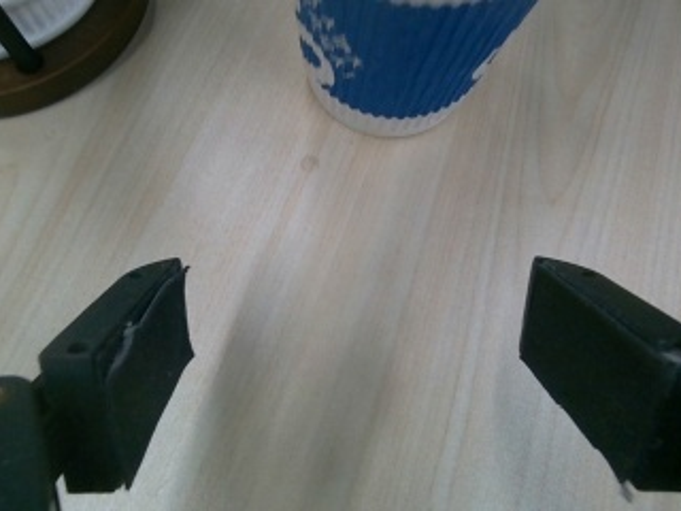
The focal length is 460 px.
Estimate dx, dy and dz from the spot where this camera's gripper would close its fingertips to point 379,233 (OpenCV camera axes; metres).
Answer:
(0.010, -0.015, 0.034)

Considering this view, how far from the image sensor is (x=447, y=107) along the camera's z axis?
14.9cm

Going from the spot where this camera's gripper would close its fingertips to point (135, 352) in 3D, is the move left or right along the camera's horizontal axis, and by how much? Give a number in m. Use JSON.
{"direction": "left", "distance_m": 0.035}

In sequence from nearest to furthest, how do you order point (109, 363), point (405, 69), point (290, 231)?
point (109, 363) < point (405, 69) < point (290, 231)

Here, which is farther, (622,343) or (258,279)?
(258,279)

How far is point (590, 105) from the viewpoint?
0.176 meters

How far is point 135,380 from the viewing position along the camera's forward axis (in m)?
0.071

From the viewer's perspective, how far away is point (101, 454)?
6.5 centimetres

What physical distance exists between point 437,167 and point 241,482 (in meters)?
0.114

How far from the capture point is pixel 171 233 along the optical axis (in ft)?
0.456

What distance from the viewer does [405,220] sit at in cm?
15.0

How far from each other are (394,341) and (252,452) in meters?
0.051

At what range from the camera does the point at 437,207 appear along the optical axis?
0.503 feet

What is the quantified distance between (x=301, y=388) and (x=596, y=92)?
6.03 inches

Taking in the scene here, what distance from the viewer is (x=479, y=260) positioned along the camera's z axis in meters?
0.149

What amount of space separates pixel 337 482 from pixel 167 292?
7.4 cm

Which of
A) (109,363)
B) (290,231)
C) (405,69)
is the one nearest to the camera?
(109,363)

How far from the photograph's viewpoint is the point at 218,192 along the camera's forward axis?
14.5cm

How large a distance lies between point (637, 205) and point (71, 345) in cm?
17.5

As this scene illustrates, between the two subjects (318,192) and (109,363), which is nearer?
(109,363)

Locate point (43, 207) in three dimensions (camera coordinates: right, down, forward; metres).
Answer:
(-0.092, -0.015, 0.136)

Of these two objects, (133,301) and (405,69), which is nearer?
(133,301)

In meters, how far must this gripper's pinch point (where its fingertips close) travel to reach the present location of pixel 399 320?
0.032

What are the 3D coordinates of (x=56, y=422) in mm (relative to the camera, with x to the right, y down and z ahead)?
(-40, 24, 62)

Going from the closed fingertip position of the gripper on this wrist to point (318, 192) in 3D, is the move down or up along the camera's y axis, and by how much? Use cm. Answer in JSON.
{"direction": "up", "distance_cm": 2.8}

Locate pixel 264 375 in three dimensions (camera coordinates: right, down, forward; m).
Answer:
(-0.022, 0.034, 0.129)

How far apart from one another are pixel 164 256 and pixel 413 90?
3.45 inches
